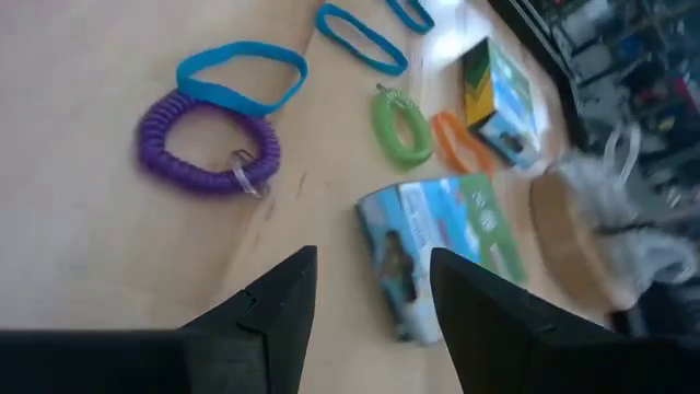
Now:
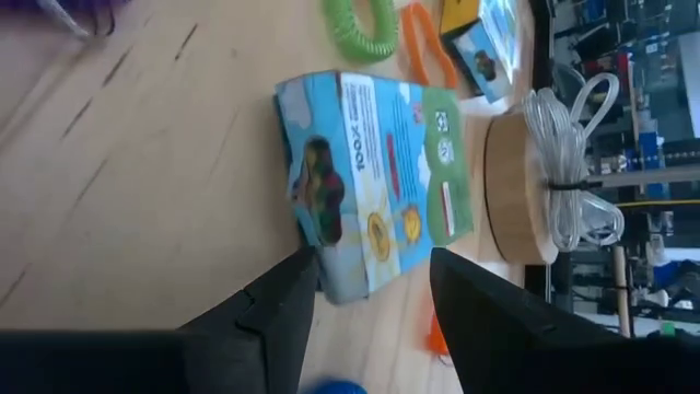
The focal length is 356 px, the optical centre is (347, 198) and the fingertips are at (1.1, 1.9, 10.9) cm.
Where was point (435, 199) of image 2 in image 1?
[487, 260]
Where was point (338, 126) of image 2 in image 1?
[403, 220]
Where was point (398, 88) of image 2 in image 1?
[439, 184]
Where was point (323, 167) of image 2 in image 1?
[398, 249]
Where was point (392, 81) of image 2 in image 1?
[434, 180]
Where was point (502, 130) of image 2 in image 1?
[543, 190]
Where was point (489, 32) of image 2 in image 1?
[506, 118]
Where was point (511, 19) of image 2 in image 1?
[525, 99]
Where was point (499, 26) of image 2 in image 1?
[515, 110]
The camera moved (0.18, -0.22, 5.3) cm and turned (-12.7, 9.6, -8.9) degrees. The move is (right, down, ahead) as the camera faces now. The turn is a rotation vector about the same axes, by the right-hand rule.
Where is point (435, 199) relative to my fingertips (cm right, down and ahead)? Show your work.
Match in image 1: (487, 260)
Lens distortion: small
With the camera's turn undone = (487, 260) rotated by (12.7, -9.6, 8.9) degrees = (415, 195)
Shift in x = 415 - 435 = -20 px
Pixels from centre = 415 - 347 = 68 px
Depth = (focal length * move right - pixels from centre * move ahead) / shift = (356 * 0.18 - 68 * 5.3) / (-20) = (64.08 - 360.4) / (-20) = -296.32 / (-20) = 14.8 cm
Right of the camera = (x - centre x) * depth / focal length = (435 - 347) * 14.8 / 356 = 3.7 cm
Down from the camera = (y - centre y) * depth / focal length = (199 - 198) * 14.8 / 356 = 0.0 cm
Offset = (right, down, depth) - fingertips = (3.7, 0.0, 14.8) - (1.1, 1.9, 10.9) = (2.6, -1.9, 3.9) cm
Is that point where the fingertips would close? no
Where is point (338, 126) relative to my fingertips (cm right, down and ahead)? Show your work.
Match in image 1: (403, 220)
Lens distortion: small
With the camera's turn undone = (403, 220) rotated by (12.7, -9.6, 8.9) degrees = (345, 145)
Shift in y = 145 - 126 = 19 px
Pixels from centre = 145 - 198 = -53 px
Depth = (focal length * move down - pixels from centre * move ahead) / shift = (356 * (-0.22) - (-53) * 5.3) / 19 = (-78.32 - (-280.9)) / 19 = 202.58 / 19 = 10.7 cm
Right of the camera = (x - centre x) * depth / focal length = (338 - 347) * 10.7 / 356 = -0.3 cm
Down from the camera = (y - centre y) * depth / focal length = (126 - 198) * 10.7 / 356 = -2.2 cm
Offset = (right, down, depth) - fingertips = (-0.3, -2.2, 10.7) - (1.1, 1.9, 10.9) = (-1.4, -4.1, -0.2) cm
Is that point where the fingertips would close? no
